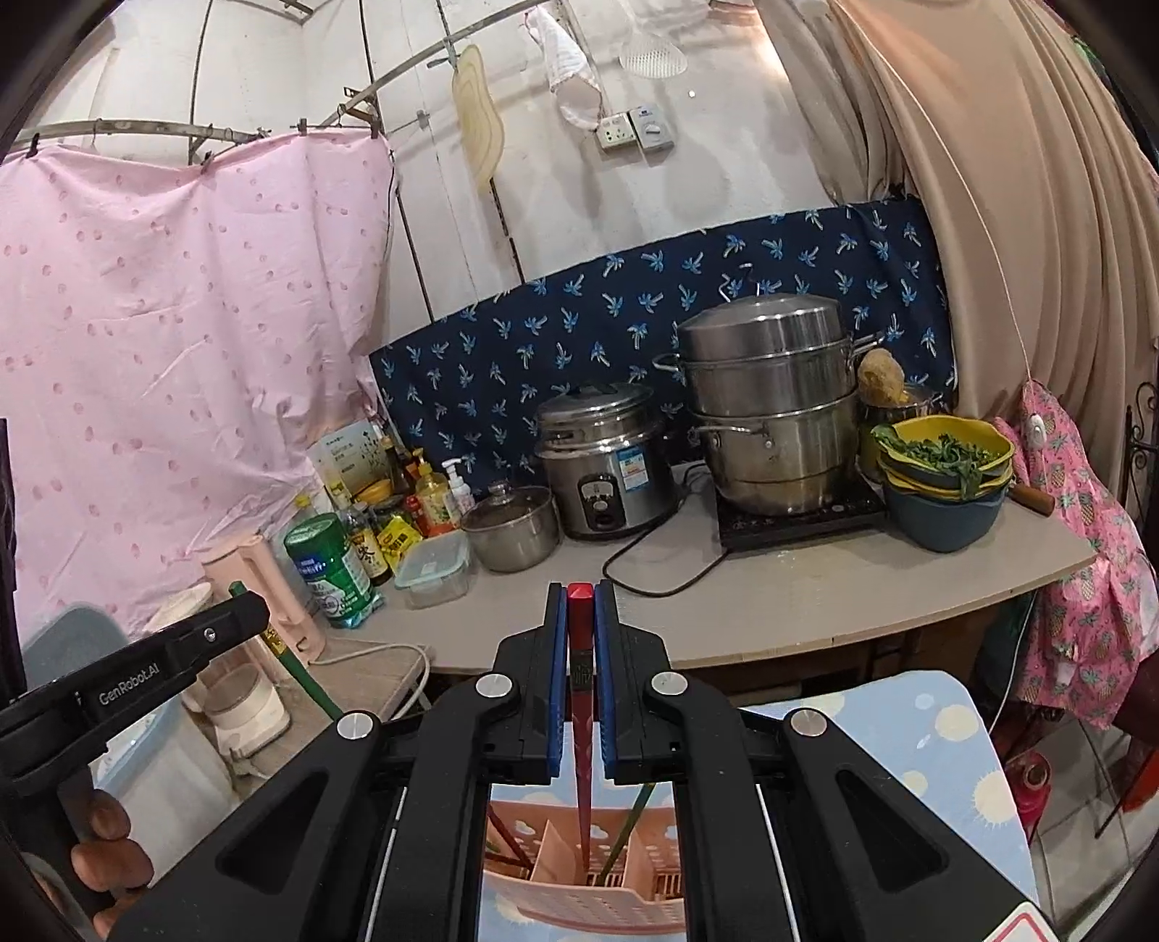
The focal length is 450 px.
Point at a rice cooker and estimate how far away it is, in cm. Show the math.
Location: (609, 475)
Edge pixels: (548, 481), (661, 440)
Size in pixels = √((661 - 548)² + (481 - 440)²) = 120 px
True size ≈ 22.3 cm
Distance from the camera = focal length × true size / size in pixels = 450 × 22.3 / 120 = 83.6 cm
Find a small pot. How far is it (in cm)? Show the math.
Location: (513, 527)
Edge pixels: (471, 546), (554, 502)
Size in pixels = √((554 - 471)² + (546 - 502)²) = 94 px
True size ≈ 18.0 cm
Distance from the camera = focal length × true size / size in pixels = 450 × 18.0 / 94 = 86.2 cm
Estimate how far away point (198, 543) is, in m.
0.59
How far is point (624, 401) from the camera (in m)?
0.77
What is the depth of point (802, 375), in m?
0.56
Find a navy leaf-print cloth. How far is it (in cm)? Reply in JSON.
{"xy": [464, 384], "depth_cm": 110.1}
